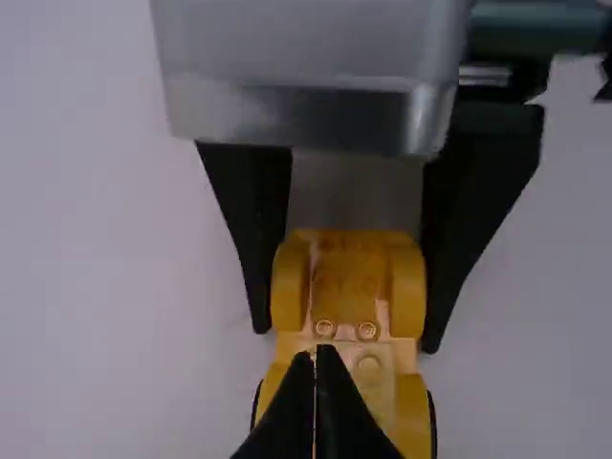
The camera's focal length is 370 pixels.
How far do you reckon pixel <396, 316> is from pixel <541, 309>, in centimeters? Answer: 7.3
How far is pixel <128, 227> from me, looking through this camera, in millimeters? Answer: 183
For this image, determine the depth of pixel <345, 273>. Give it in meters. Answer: 0.135
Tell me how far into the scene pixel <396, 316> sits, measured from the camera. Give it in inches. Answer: 4.9
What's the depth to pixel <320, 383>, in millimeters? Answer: 73
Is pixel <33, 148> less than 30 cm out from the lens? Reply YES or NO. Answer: YES
